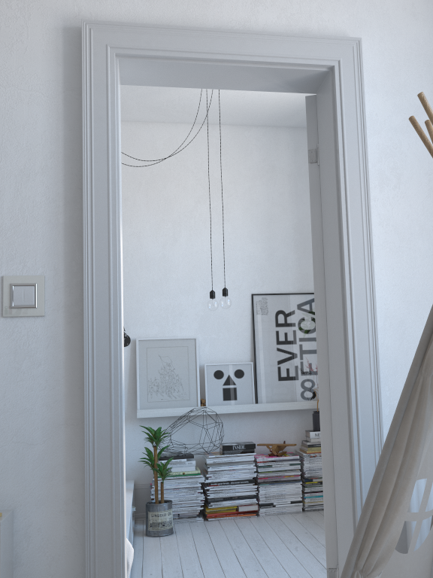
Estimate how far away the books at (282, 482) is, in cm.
480.5
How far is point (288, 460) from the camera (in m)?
4.808
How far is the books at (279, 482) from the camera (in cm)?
481.1
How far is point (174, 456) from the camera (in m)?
4.655
